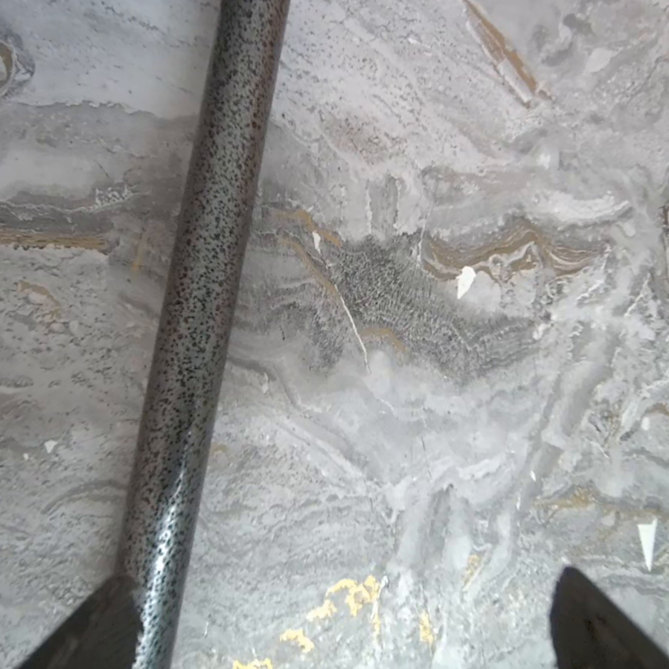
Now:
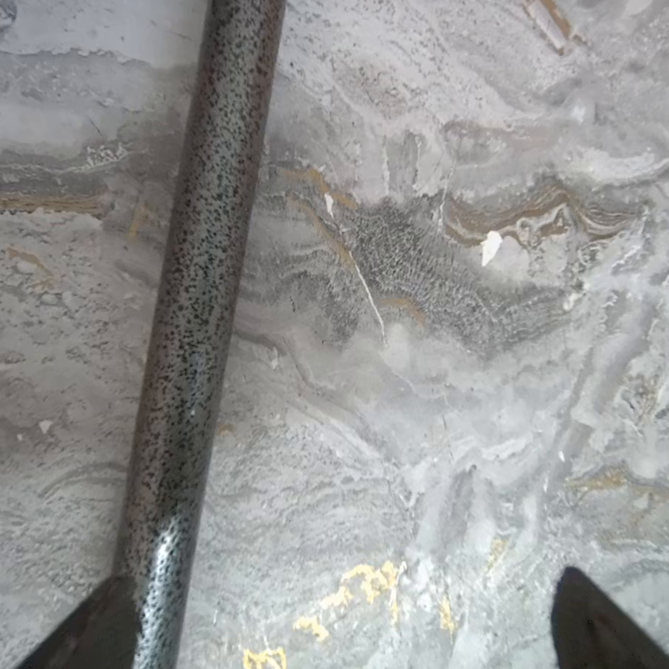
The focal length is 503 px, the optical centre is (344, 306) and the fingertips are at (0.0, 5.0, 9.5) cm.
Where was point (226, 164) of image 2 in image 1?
[223, 207]
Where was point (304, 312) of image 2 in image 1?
[293, 341]
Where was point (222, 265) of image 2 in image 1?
[218, 298]
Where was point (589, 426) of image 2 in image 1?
[558, 447]
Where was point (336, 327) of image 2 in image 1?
[322, 355]
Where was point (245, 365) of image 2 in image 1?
[237, 389]
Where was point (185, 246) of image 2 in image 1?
[185, 281]
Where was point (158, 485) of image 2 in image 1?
[157, 500]
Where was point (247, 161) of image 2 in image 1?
[242, 205]
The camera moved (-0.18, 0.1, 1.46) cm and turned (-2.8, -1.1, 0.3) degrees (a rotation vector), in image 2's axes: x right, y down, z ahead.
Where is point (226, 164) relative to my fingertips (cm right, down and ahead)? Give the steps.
Match in image 1: (223, 207)
Lens distortion: small
Without the rotation = (223, 207) rotated by (2.8, 1.1, -0.3) degrees = (231, 182)
Shift in y = 182 - 164 = 18 px
Pixels from centre = 182 - 306 = -124 px
Depth = (focal length × move down - pixels from centre × move ahead) / shift = (503 × 0.1 - (-124) × 1.46) / 18 = (50.3 - (-181.04)) / 18 = 231.34 / 18 = 12.9 cm
Right of the camera ≈ -3.0 cm
Down from the camera ≈ -3.4 cm
Offset = (right, down, depth) - fingertips = (-3.0, -3.4, 12.9) - (0.0, 5.0, 9.5) = (-3.0, -8.4, 3.4) cm
Would closing now pinch that exact spot? no
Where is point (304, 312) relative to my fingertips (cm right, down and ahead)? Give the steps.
Match in image 1: (293, 341)
Lens distortion: small
Without the rotation = (293, 341) rotated by (2.8, 1.1, -0.3) degrees = (303, 317)
Shift in y = 317 - 312 = 5 px, too small to triangulate
Depth ≈ 16.9 cm
Right of the camera = (x - centre x) × depth / focal length = (304 - 344) × 16.9 / 503 = -1.3 cm
Down from the camera = (y - centre y) × depth / focal length = (312 - 306) × 16.9 / 503 = 0.2 cm
Offset = (right, down, depth) - fingertips = (-1.3, 0.2, 16.9) - (0.0, 5.0, 9.5) = (-1.3, -4.8, 7.4) cm
Would closing now pinch that exact spot? no
